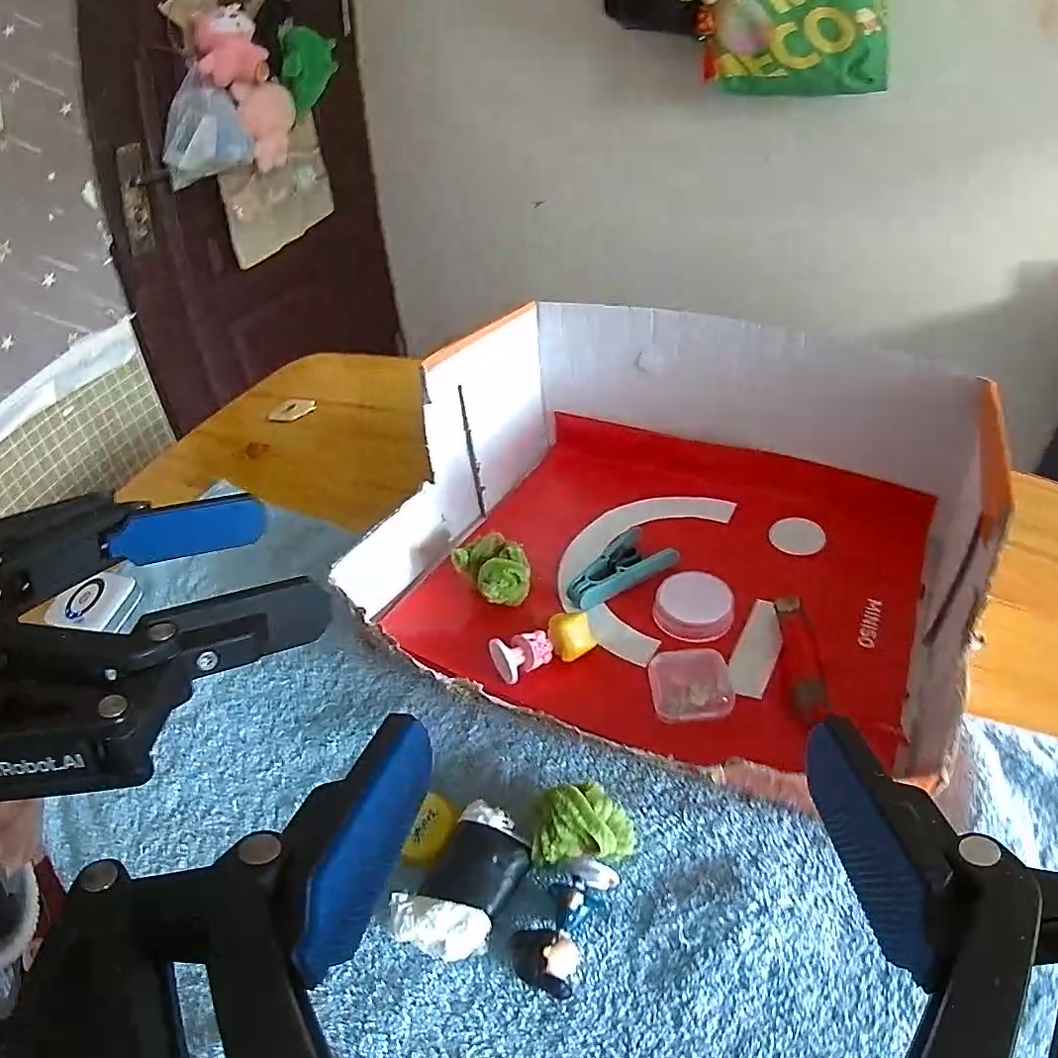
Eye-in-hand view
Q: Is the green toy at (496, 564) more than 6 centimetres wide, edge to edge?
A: no
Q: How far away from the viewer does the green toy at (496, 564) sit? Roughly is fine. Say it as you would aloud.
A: thirty centimetres
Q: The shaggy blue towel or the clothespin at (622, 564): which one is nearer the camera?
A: the shaggy blue towel
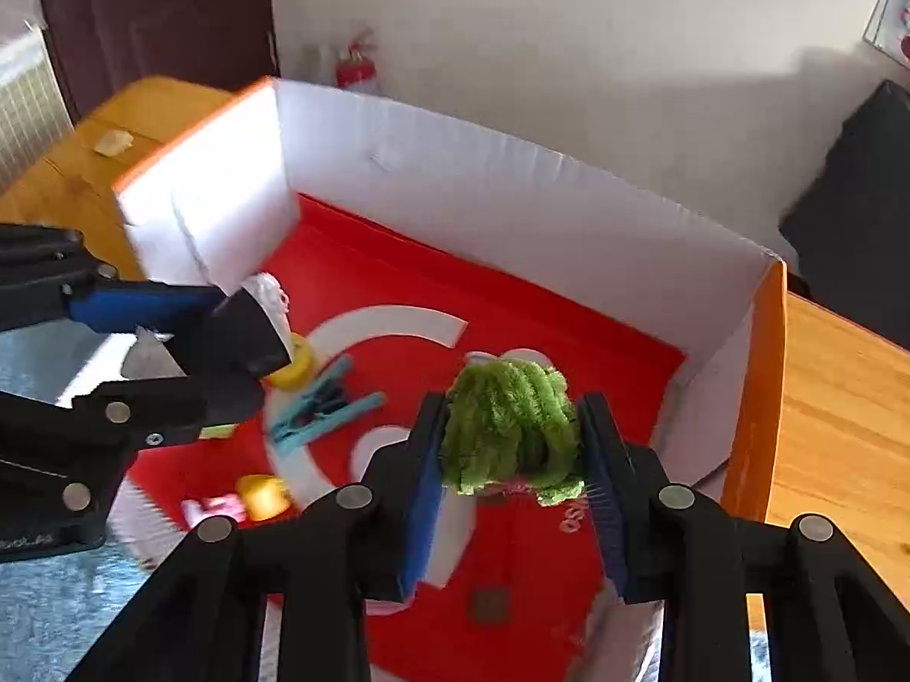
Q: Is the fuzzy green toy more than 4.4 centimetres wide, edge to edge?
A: no
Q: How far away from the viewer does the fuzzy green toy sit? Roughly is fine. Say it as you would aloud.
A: ten centimetres
